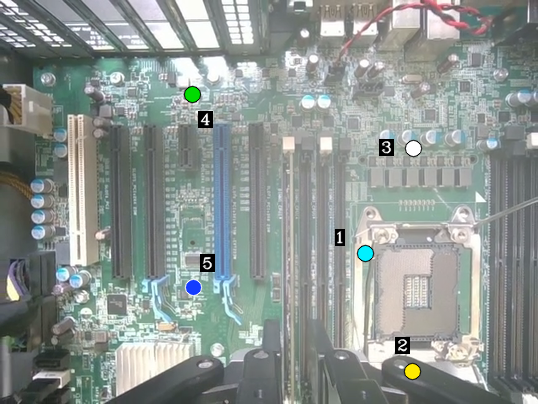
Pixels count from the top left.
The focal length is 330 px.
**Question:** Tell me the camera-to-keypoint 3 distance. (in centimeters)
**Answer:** 20 cm from the camera.

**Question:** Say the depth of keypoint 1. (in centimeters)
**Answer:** Its depth is about 20 cm.

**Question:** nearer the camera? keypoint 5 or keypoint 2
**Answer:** Keypoint 2.

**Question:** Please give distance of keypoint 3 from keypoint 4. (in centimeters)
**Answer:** roughly 14 cm

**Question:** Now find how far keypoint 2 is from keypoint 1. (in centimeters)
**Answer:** Around 11 cm.

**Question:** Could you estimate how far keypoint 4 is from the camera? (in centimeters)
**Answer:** Close to 20 cm.

